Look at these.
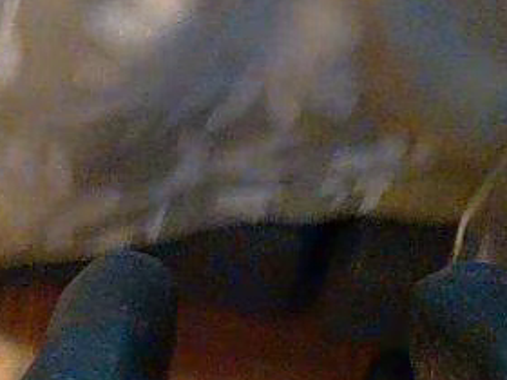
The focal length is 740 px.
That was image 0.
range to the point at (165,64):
17.4 centimetres.
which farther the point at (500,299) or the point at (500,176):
The point at (500,176).
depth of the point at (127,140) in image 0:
21.2 centimetres.
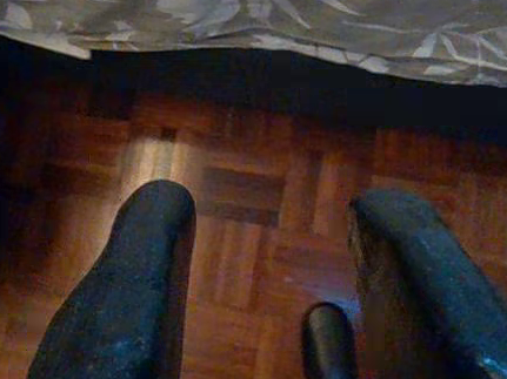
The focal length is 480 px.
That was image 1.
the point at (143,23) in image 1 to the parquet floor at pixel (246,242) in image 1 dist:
36.5 centimetres.
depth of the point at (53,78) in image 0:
17.8 centimetres.
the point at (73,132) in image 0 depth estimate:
20.4 centimetres.
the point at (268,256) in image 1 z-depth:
67.2 centimetres.
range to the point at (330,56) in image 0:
17.5 centimetres.
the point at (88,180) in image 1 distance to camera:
68.9 centimetres.
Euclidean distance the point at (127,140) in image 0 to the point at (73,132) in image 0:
1.6 centimetres.
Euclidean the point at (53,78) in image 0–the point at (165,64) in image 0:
2.8 centimetres.
